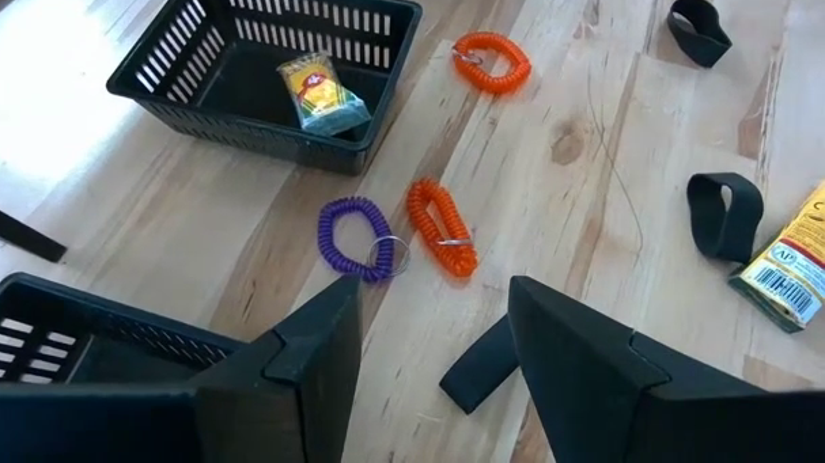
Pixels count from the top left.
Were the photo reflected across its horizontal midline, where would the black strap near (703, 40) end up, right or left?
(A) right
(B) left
(A) right
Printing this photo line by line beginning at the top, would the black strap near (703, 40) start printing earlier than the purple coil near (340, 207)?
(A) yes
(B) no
(A) yes
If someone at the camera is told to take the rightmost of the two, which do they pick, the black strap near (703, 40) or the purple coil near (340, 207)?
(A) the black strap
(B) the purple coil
(A) the black strap
